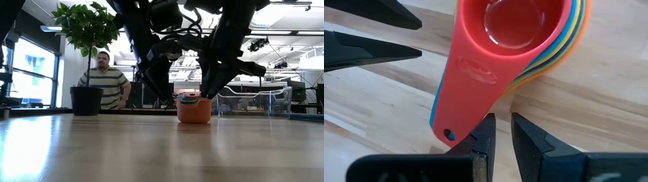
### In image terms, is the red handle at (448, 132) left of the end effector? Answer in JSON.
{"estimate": true}

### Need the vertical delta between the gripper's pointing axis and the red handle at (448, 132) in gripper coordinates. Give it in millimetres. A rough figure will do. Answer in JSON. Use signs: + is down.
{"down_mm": 15}

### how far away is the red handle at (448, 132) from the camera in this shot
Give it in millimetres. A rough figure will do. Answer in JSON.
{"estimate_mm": 121}

